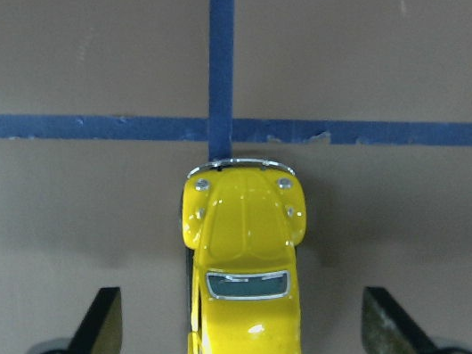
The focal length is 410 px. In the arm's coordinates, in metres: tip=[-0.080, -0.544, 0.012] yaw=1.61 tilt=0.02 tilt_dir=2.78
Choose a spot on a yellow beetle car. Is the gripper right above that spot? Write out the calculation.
Yellow beetle car: pixel (243, 206)
Going straight down, the gripper lands at: (239, 298)
Error right in the picture ≈ 0.001 m
Error up in the picture ≈ 0.038 m
Picture right, in the arm's axes = (cos(yaw), sin(yaw)) = (cos(1.61), sin(1.61)) = (-0.039, 0.999)
Picture up, in the arm's axes = (-sin(yaw), cos(yaw)) = (-0.999, -0.039)
Move = error right × picture right + error up × picture up = 0.001 × (-0.039, 0.999) + 0.038 × (-0.999, -0.039) = (-0.038, 0.000) m
New position = tip + move = (-0.080, -0.544) + (-0.038, 0.000) = (-0.118, -0.544) m
Length of the move = √((-0.038)² + 0.000²) = 0.038 m
Lined up (within 0.02 m)? 0.038 ≥ 0.02, so no
